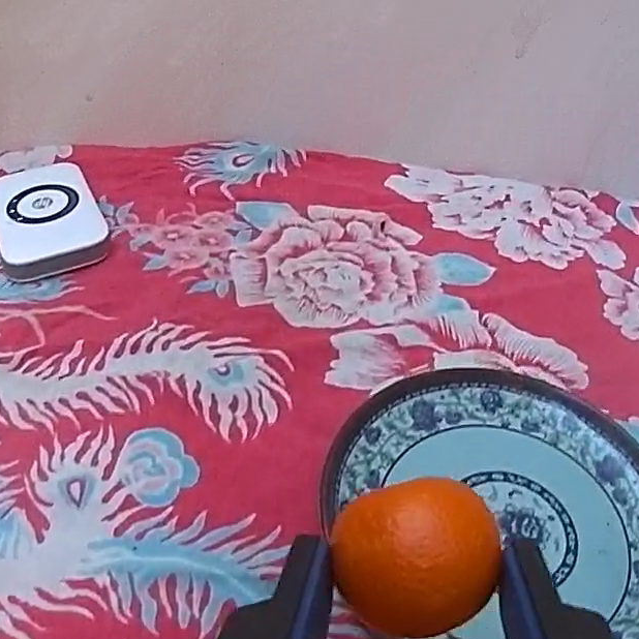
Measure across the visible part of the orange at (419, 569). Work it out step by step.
Real size ≈ 2.9 cm
Opposite edges: (399, 482), (435, 634)
Apparent size = √((435 − 399)² + (634 − 482)²) = 156 px
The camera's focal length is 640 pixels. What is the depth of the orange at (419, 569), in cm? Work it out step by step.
Depth = focal length × real size ÷ apparent size = 640 × 2.9 ÷ 156 = 11.9 cm
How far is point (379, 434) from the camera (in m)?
0.25
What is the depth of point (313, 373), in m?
0.28
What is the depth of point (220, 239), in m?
0.33
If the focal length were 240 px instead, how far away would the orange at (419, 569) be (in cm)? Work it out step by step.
Depth = focal length × real size ÷ apparent size = 240 × 2.9 ÷ 156 = 4.5 cm
